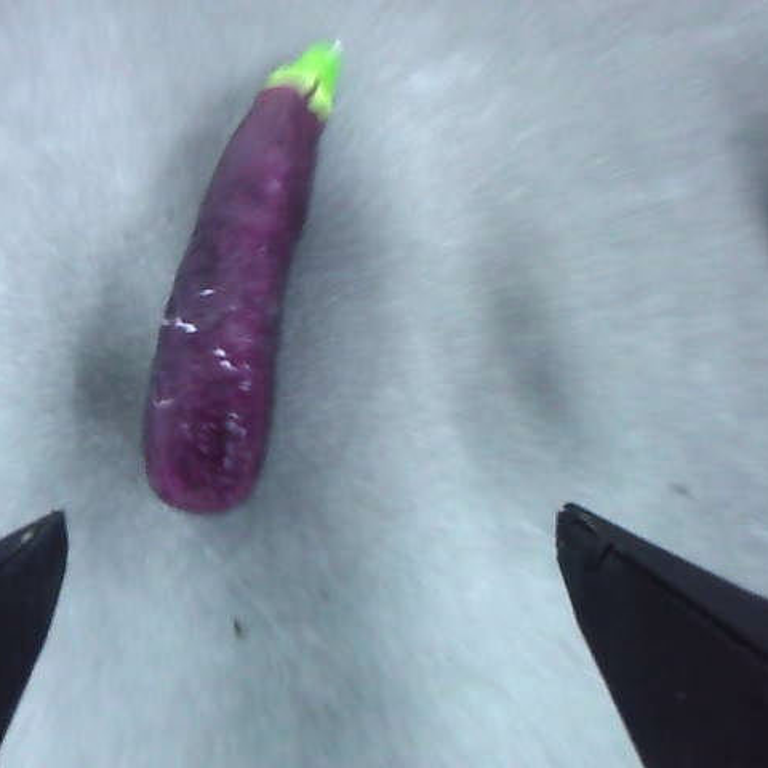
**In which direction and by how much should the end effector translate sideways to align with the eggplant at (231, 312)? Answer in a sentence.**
The left/right gap between the gripper fingers and the eggplant at (231, 312) measures 2.5 cm left.

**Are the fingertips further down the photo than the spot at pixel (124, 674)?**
No.

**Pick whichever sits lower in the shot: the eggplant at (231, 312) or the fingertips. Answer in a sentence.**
The fingertips are lower in the shot.

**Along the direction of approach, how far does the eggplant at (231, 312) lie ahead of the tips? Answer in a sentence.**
For the fingertips to be even with the eggplant at (231, 312), the arm must advance 9.9 cm.

